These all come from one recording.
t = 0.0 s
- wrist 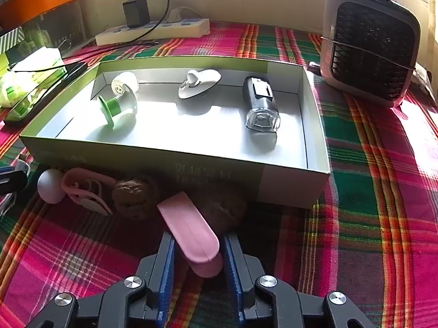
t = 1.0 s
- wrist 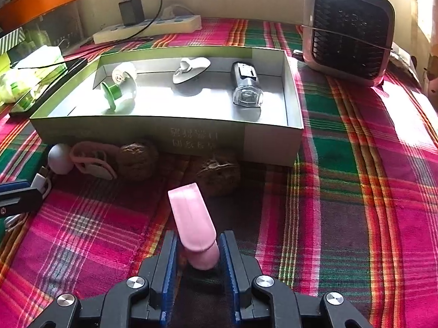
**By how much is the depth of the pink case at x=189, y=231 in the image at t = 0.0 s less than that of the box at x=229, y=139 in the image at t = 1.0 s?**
0.038 m.

